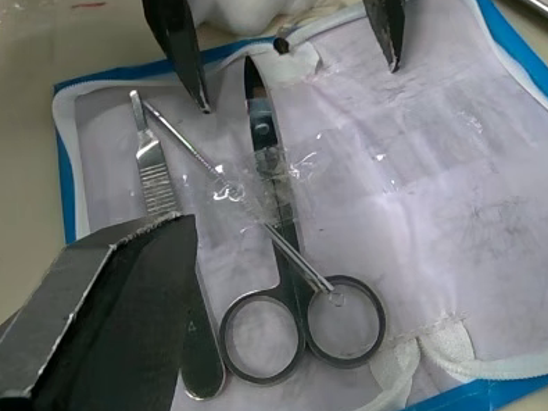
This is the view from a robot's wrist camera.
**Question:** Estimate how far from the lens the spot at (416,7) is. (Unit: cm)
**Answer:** Approximately 23.1 cm.

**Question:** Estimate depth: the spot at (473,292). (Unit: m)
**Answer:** 0.154 m, roughly.

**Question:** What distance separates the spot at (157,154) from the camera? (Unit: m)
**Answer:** Roughly 0.199 m from the viewpoint.

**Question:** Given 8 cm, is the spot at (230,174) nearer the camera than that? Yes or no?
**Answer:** no

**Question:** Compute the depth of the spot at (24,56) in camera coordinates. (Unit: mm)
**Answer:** Depth: 258 mm.

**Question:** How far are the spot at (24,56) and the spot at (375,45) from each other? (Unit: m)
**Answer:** That's roughly 0.162 m.

